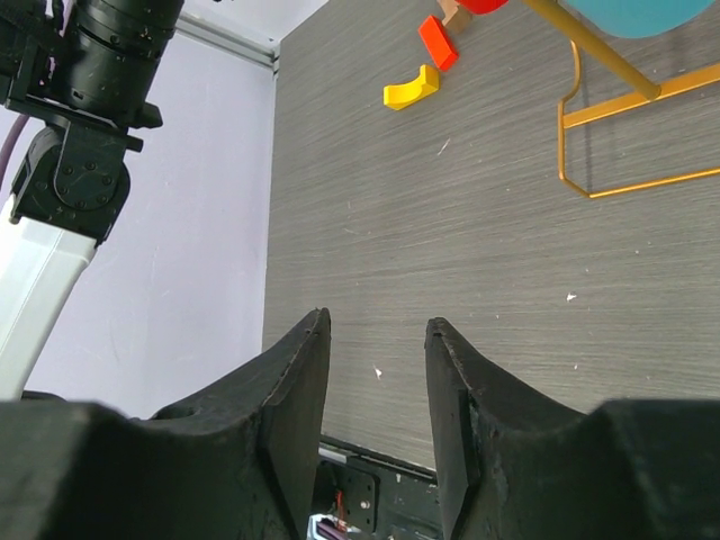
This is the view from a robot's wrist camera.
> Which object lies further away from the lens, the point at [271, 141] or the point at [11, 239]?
The point at [271, 141].
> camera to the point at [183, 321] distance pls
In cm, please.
88.1 cm.
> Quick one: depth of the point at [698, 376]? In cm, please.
34.7 cm.
